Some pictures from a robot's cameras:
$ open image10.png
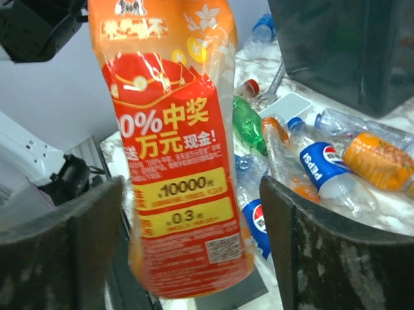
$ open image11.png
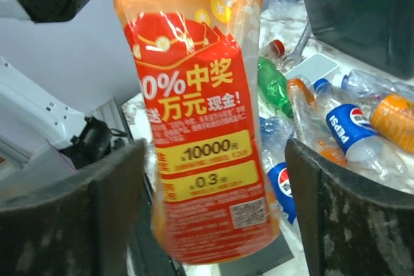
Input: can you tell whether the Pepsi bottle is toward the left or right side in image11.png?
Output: right
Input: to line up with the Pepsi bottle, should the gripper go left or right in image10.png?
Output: right
